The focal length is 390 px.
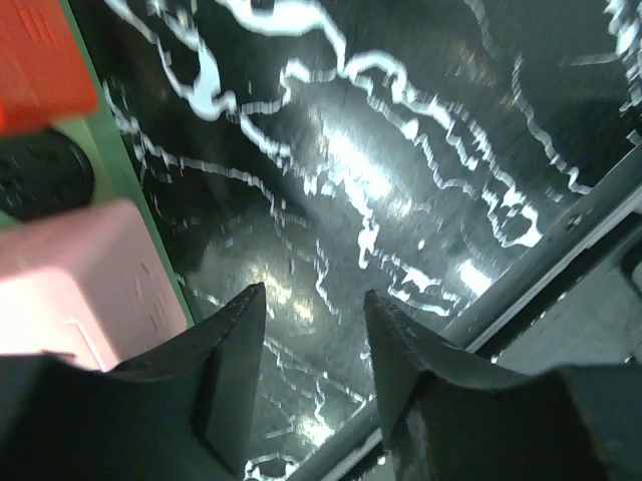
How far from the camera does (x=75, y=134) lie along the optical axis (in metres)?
0.142

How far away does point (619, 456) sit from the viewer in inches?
1.22

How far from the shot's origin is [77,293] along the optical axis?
3.83 inches

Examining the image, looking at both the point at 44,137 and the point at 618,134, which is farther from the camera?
the point at 618,134

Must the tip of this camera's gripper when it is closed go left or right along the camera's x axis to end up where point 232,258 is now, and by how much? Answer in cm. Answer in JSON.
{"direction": "left", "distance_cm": 4.2}

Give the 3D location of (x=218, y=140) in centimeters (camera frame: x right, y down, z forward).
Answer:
(-4.5, -4.5, 16.9)

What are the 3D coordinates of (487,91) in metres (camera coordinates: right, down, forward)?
(0.077, -0.072, 0.183)

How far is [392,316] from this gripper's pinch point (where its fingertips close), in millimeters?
44

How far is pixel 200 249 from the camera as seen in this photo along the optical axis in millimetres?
186

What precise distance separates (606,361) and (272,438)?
226 millimetres

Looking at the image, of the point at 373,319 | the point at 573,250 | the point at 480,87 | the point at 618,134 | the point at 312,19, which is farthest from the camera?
the point at 573,250

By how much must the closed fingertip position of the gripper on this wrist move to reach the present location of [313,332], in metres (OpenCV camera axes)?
(-0.003, 0.029, 0.066)

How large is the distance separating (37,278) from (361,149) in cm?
13.5

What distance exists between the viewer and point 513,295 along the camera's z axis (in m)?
0.238

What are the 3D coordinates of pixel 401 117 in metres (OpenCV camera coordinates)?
(0.037, -0.058, 0.180)

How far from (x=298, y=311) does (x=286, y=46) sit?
4.98 inches

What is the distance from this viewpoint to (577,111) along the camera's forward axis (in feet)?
0.640

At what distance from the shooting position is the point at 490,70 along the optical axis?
0.179 metres

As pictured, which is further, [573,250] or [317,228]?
[573,250]

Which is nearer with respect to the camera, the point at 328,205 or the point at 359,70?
the point at 359,70

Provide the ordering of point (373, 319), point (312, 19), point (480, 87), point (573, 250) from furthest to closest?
point (573, 250) > point (480, 87) > point (312, 19) > point (373, 319)

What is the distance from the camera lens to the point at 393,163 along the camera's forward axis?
0.188 metres

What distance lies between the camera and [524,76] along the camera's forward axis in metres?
0.183

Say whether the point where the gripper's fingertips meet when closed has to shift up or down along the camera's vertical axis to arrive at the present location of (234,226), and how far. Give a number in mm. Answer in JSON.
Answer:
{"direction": "up", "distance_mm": 27}

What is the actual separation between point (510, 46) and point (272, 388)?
21.3cm

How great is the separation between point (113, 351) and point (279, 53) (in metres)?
0.128

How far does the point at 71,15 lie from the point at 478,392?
17.8cm
